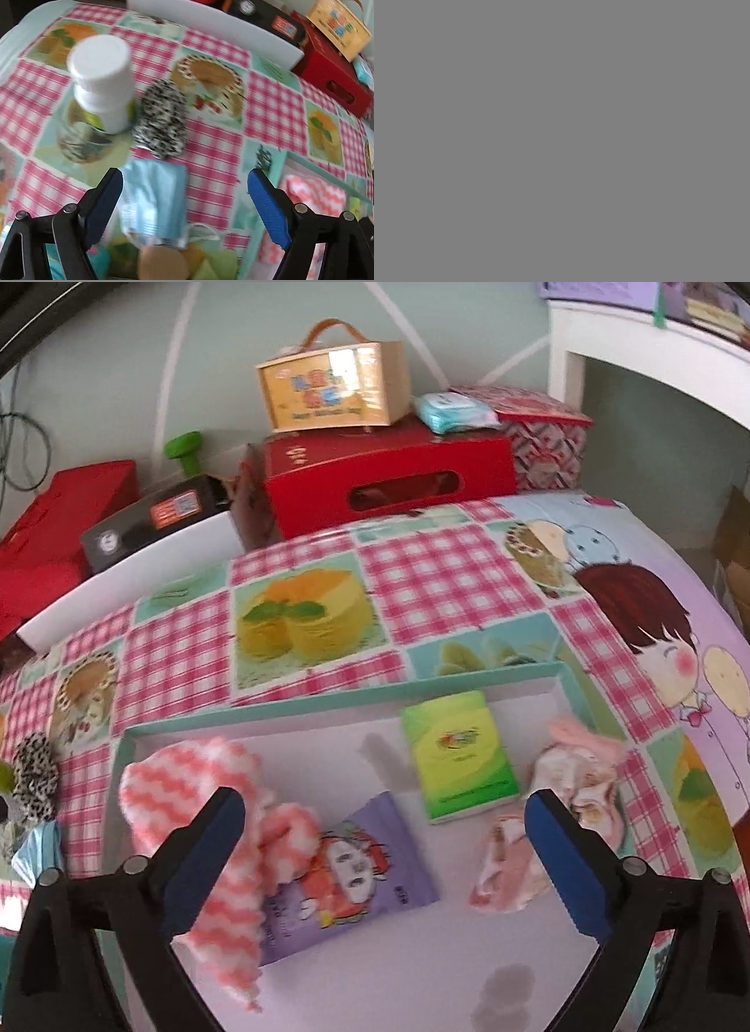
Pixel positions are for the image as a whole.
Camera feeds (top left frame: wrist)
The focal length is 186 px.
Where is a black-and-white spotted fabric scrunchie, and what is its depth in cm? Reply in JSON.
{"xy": [162, 122], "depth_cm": 18.3}
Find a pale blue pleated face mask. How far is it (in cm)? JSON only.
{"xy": [155, 201], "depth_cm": 15.9}
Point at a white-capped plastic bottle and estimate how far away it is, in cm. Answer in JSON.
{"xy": [103, 83], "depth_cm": 12.2}
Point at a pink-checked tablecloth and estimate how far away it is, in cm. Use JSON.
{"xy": [215, 155], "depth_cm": 21.8}
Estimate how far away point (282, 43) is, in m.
0.33
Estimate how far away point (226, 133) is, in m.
0.23
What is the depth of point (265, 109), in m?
0.27
